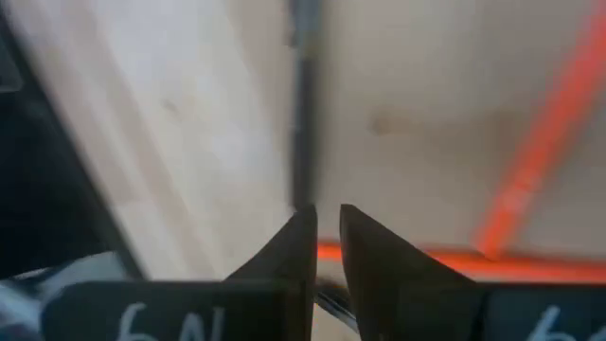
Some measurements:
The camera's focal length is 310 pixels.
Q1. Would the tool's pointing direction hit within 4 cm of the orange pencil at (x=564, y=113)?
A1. No.

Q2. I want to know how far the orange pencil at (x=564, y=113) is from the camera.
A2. 9.7 cm.

